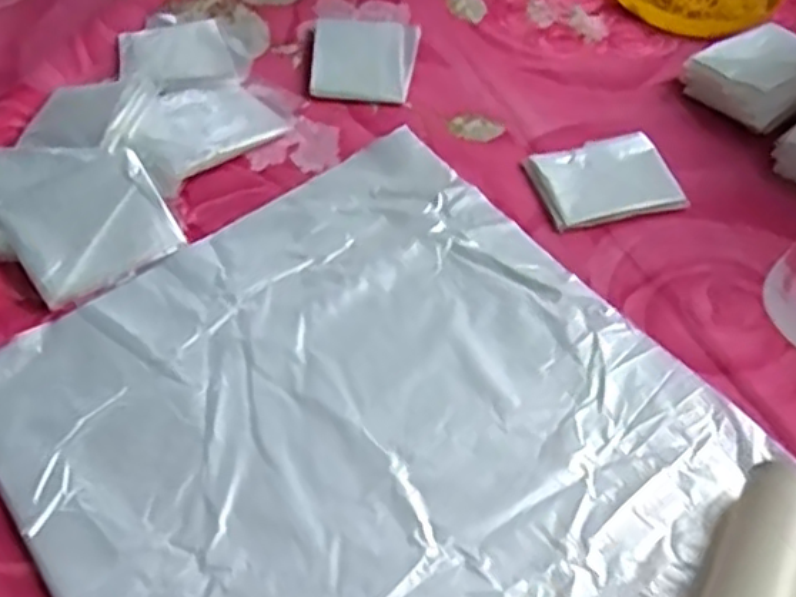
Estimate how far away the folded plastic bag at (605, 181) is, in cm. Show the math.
Endpoints: (539, 197), (669, 168)
Real span ≈ 8.2 cm
Span in pixels = √((669 - 539)² + (197 - 168)²) = 133 px
Focal length ≈ 830 px
Depth = focal length × real span / span in pixels = 830 × 8.2 / 133 = 51.2 cm
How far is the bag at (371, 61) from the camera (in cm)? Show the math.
Endpoints: (311, 61), (415, 61)
Real span ≈ 7.3 cm
Span in pixels = 415 - 311 = 104 px
Depth = focal length × real span / span in pixels = 830 × 7.3 / 104 = 58.3 cm
